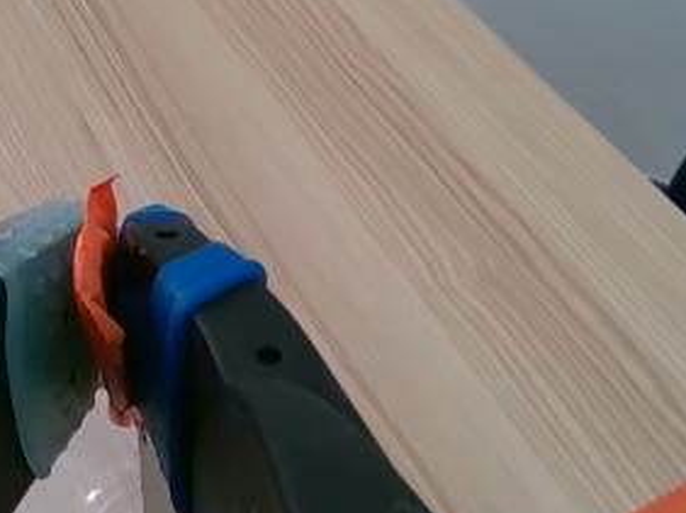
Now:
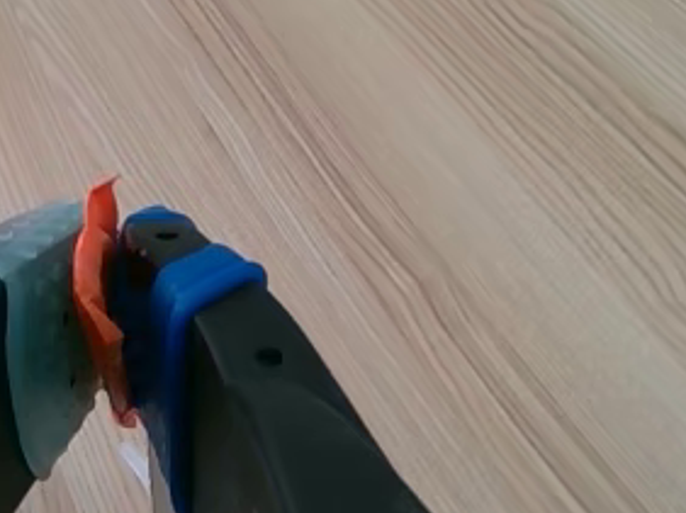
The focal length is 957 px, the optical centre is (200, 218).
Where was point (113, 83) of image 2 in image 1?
[3, 79]
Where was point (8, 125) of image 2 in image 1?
out of view
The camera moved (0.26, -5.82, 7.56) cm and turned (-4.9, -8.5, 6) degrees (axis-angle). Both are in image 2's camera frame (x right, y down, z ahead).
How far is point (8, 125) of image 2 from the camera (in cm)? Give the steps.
Same point in image 1: out of view, so can't triangulate
Estimated depth ≈ 55.3 cm
